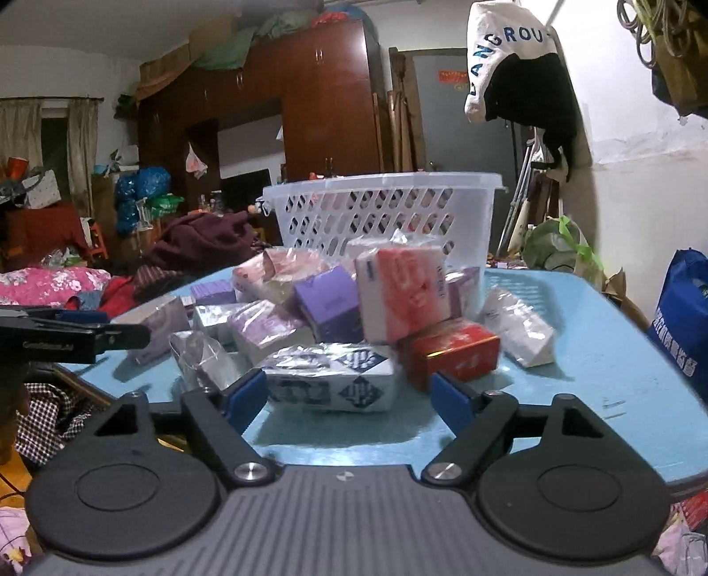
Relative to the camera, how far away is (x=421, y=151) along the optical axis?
2539 mm

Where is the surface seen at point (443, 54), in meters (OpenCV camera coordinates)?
(0.817, -2.128, 2.241)

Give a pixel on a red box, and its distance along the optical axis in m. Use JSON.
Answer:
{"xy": [451, 352], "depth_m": 0.182}

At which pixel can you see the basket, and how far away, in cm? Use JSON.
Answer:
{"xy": [379, 212], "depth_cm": 32.9}

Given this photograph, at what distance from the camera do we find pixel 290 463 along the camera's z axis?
141 mm

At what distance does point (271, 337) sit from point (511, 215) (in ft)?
6.28

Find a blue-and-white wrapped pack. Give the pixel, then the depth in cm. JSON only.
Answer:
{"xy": [332, 376], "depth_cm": 16.4}

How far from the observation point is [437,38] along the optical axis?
88.59 inches

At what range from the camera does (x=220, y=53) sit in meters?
2.29

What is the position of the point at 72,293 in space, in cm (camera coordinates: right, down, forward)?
(-121.1, -1.3, 106.0)

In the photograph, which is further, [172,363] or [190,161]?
[190,161]

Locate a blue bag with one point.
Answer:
(681, 319)

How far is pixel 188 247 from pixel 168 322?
2.927 ft

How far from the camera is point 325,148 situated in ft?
7.86

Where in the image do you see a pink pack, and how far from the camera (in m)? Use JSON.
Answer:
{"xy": [403, 293], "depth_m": 0.192}

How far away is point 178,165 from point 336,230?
3.27m

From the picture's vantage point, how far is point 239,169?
10.314 feet

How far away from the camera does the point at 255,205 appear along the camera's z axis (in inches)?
110.09

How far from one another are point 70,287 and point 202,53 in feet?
8.82

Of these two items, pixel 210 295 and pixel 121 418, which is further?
pixel 210 295

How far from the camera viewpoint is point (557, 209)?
52.56 inches

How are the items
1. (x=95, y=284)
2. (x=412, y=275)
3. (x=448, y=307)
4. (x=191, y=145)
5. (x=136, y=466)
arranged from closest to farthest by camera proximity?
(x=136, y=466), (x=412, y=275), (x=448, y=307), (x=95, y=284), (x=191, y=145)
